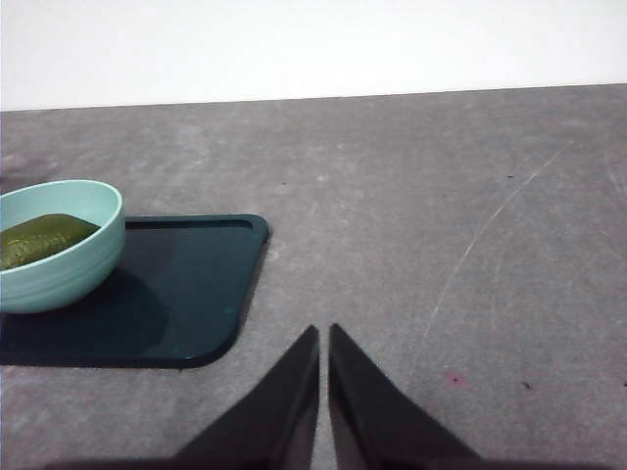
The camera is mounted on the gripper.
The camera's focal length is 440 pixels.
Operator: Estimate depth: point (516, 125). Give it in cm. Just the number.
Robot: 54.0
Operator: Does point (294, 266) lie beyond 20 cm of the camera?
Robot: yes
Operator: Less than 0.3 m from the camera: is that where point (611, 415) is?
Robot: yes
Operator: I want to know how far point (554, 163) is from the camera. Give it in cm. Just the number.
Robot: 45.2
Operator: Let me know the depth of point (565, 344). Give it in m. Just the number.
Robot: 0.261
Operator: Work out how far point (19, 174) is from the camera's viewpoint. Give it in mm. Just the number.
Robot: 515
